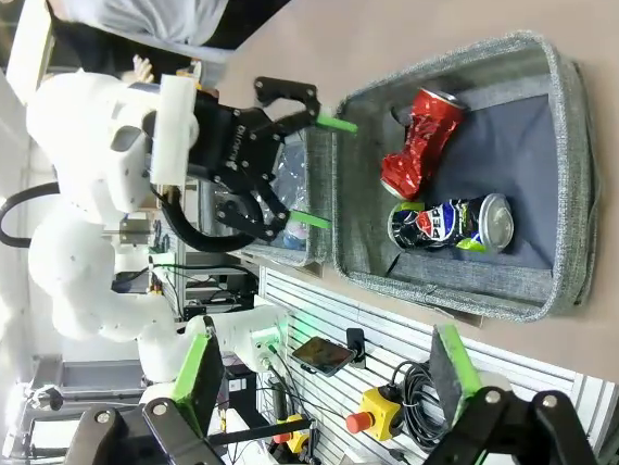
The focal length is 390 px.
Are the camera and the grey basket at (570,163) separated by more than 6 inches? Yes
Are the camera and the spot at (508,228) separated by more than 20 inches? No
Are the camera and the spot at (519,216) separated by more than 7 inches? Yes
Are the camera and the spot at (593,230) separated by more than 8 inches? Yes
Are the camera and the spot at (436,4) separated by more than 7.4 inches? Yes
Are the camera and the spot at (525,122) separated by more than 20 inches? No
